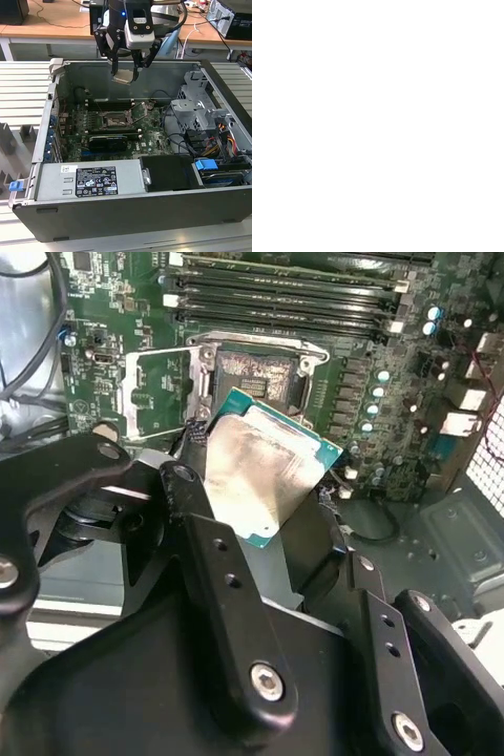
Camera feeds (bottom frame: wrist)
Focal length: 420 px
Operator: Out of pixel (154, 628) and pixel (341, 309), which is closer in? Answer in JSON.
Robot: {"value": "pixel (154, 628)"}
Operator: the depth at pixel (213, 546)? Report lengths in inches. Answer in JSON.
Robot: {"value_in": 3}
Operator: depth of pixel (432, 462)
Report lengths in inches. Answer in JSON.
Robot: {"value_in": 14}
